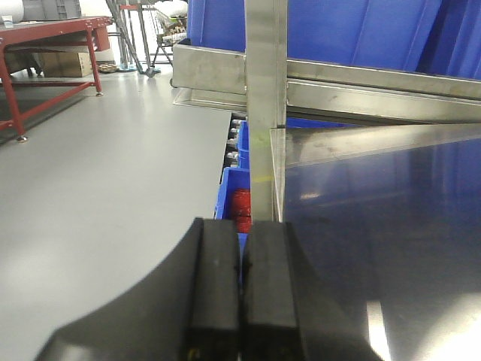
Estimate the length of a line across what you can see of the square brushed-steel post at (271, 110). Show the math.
Actual span ≈ 6.4 cm
Endpoints: (246, 110), (285, 110)
Span in pixels = 285 - 246 = 39 px
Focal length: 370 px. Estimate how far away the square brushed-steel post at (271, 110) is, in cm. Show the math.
Distance from the camera = focal length · actual span / span in pixels = 370 · 6.4 / 39 = 60.7 cm
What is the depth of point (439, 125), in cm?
62.1
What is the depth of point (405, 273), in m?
0.300
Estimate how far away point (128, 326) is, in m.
0.066
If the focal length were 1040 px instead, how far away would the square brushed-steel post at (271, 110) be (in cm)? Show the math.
Distance from the camera = focal length · actual span / span in pixels = 1040 · 6.4 / 39 = 170.7 cm
